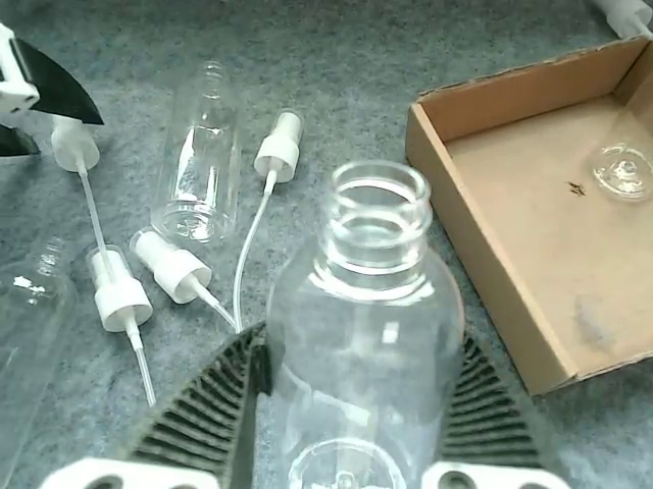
**Question:** distance camera the spot at pixel (131, 46)
I need it in cm. Tell me briefly.
**Answer:** It's roughly 32.5 cm from the lens.

**Question:** When you look at this photo, can you tell me which of the two, the spot at pixel (497, 149) or the cardboard box located at (480, 234), is positioned farther away from the camera that took it? Tell me briefly.
**Answer:** The spot at pixel (497, 149), it's more distant.

**Question:** Work out how far the spot at pixel (149, 396) is from the camera's viewpoint. I need it in cm. Tell me briefly.
**Answer:** Roughly 21.5 cm.

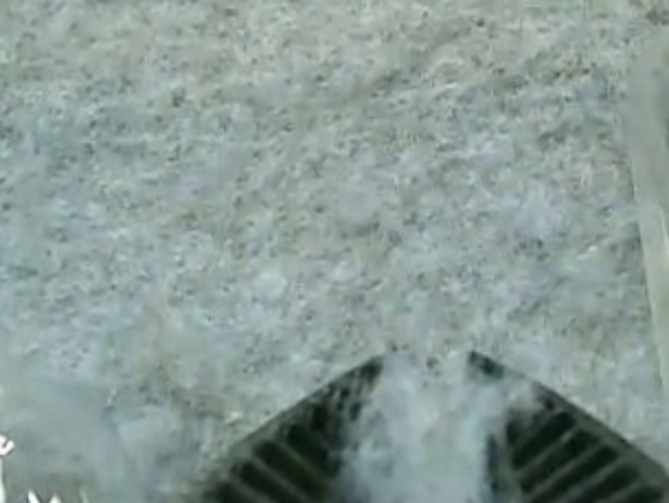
**Question:** distance camera the table located at (194, 31)
I need it in cm. Tell me briefly.
**Answer:** It's roughly 21.6 cm from the lens.

**Question:** When you look at this photo, can you tell me which of the two, the spot at pixel (95, 121) or the spot at pixel (292, 354), is positioned farther away from the camera that took it? Tell me briefly.
**Answer:** The spot at pixel (95, 121), it's more distant.

**Question:** Work out how far the spot at pixel (417, 269) is from the camera's viewpoint. I need it in cm. Tell me briefly.
**Answer:** Roughly 18.6 cm.

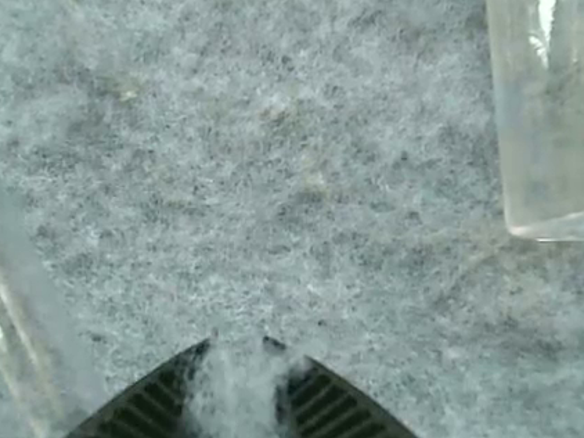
**Question:** distance camera the spot at pixel (529, 115)
I need it in cm. Tell me briefly.
**Answer:** It's roughly 14.3 cm from the lens.

**Question:** Work out how far the spot at pixel (450, 431) is from the camera's viewpoint. I need it in cm. Tell me briefly.
**Answer:** Roughly 13.1 cm.

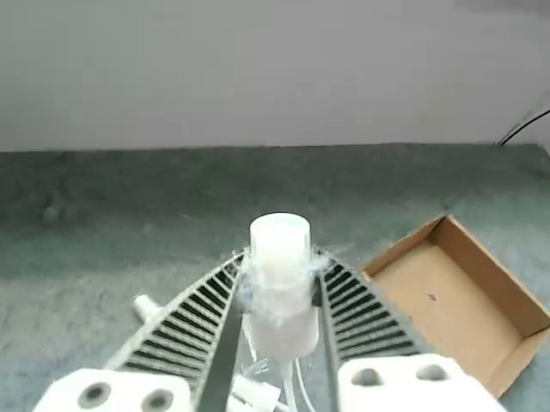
**Question:** distance camera the pale wall located at (259, 69)
I need it in cm. Tell me briefly.
**Answer:** It's roughly 42.4 cm from the lens.

**Question:** Work out how far the spot at pixel (197, 330) is from the camera's viewpoint. I need it in cm. Tell me briefly.
**Answer:** Roughly 9.8 cm.

